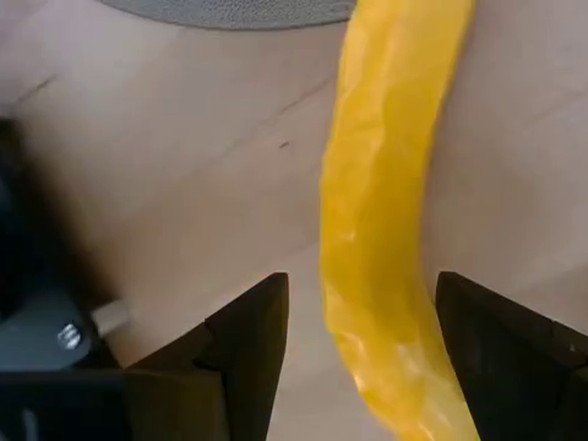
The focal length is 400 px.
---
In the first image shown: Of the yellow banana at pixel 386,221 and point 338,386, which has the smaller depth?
the yellow banana at pixel 386,221
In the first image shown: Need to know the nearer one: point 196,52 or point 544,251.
point 544,251
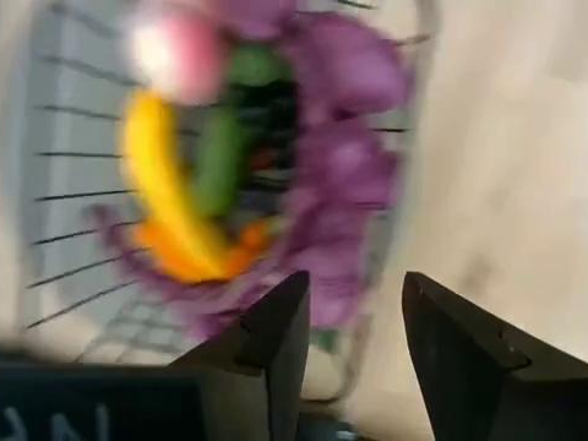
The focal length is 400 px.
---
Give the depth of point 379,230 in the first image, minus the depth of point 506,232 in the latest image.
-26.2 centimeters
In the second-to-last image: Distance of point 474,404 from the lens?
7.6 centimeters
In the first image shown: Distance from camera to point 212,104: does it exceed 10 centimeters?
yes
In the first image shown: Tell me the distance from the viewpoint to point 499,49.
13.8 centimeters
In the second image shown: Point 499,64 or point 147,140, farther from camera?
point 499,64
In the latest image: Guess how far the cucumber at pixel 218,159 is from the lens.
30.7 centimeters
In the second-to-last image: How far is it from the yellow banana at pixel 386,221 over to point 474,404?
6.7 centimeters
